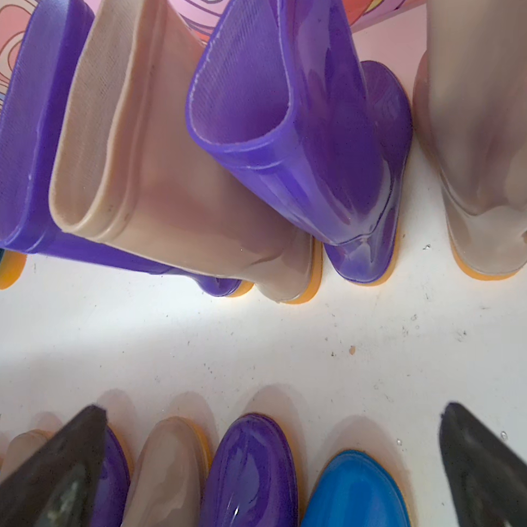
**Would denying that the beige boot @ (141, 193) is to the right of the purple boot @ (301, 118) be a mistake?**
no

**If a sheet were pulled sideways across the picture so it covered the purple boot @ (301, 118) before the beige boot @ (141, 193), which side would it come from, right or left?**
right

